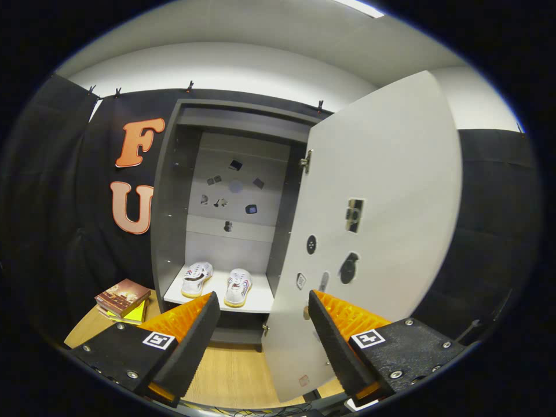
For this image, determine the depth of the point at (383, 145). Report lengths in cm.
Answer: Around 19cm.
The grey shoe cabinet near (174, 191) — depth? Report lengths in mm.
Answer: 482mm or so.
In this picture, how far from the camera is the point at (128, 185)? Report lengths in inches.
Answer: Estimated at 28in.
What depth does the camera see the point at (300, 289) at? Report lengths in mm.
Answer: The depth is 344mm.
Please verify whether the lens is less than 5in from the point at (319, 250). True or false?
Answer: False
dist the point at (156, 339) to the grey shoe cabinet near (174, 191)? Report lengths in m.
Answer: The distance is about 0.51m.
